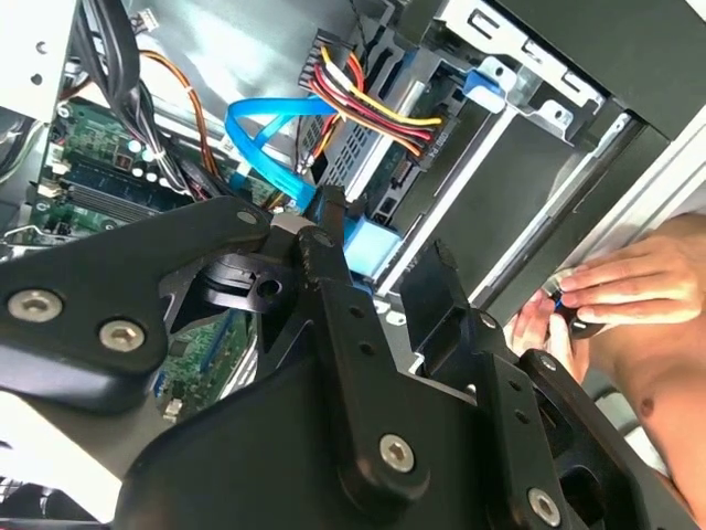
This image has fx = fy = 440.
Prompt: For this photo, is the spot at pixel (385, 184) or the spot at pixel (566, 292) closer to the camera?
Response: spot at pixel (385, 184)

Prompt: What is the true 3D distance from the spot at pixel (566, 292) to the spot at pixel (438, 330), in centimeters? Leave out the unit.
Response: 38.0

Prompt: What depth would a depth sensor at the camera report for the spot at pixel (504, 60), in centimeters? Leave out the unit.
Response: 16.8

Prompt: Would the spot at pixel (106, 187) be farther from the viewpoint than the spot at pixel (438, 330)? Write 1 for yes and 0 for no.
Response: 1

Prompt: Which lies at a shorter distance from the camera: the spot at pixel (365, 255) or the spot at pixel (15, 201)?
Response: spot at pixel (365, 255)

